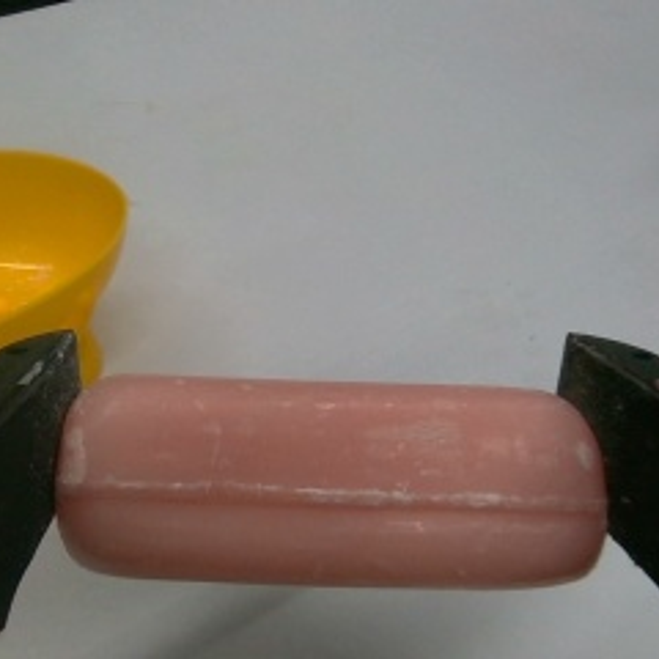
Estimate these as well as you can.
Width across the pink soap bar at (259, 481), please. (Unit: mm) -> Probably around 27 millimetres.
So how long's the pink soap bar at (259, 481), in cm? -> 7.2 centimetres, roughly.
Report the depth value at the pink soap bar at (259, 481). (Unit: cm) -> It's 7.7 centimetres away.
